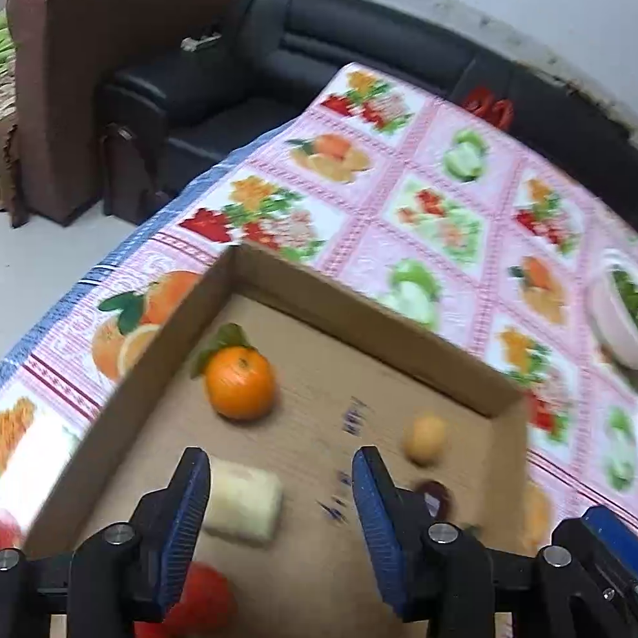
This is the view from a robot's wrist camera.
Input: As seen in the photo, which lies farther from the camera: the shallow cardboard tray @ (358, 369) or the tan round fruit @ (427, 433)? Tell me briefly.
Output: The shallow cardboard tray, it's more distant.
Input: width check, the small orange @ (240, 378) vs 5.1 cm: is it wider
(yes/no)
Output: No
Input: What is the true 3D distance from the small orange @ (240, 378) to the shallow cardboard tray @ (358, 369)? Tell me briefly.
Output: Close to 8.2 cm.
